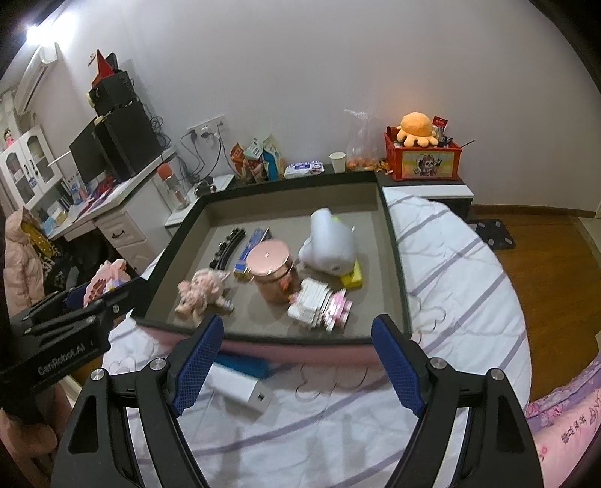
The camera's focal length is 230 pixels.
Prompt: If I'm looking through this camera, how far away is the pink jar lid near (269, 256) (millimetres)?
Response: about 222 mm

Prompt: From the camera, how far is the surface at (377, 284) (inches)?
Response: about 9.3 in

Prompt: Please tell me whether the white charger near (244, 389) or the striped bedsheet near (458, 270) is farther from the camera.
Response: the striped bedsheet

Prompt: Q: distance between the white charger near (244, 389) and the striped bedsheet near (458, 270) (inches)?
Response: about 9.8 in

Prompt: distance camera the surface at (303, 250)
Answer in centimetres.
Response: about 24.3 cm

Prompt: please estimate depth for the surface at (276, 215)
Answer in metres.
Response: about 0.354 m

